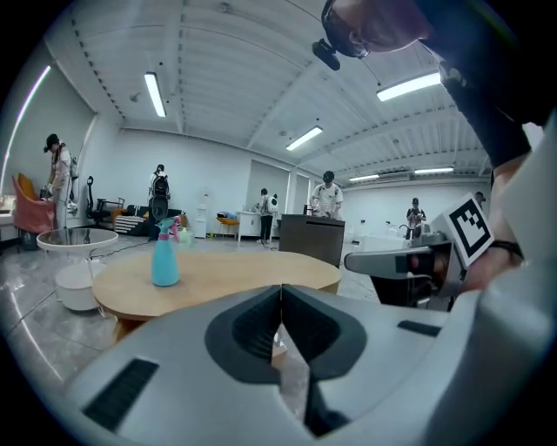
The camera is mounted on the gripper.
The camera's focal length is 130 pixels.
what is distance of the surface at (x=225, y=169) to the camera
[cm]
341 cm.
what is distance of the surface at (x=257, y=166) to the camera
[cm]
391 cm.
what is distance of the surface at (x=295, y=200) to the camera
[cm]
470 cm.
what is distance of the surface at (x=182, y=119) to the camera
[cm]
219 cm.
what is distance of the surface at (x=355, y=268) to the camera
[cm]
14 cm.
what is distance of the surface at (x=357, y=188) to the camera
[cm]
480 cm.
